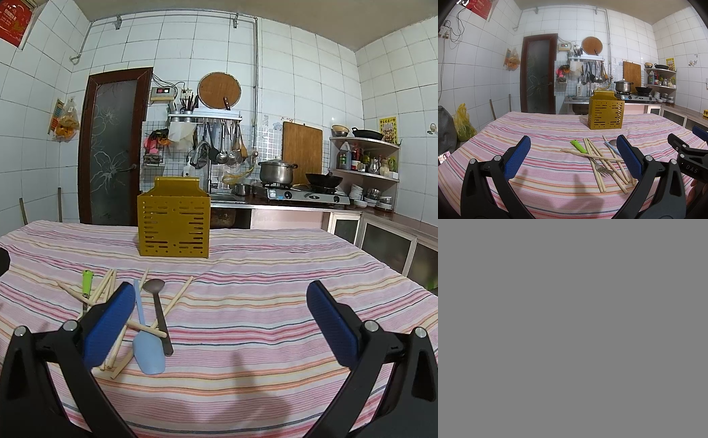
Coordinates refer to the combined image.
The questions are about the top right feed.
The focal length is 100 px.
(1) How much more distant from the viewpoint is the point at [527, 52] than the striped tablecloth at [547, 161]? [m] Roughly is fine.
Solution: 1.3 m.
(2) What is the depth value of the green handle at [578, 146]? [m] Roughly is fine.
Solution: 0.3 m.
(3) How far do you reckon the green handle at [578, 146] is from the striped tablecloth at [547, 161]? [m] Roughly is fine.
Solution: 0.1 m.
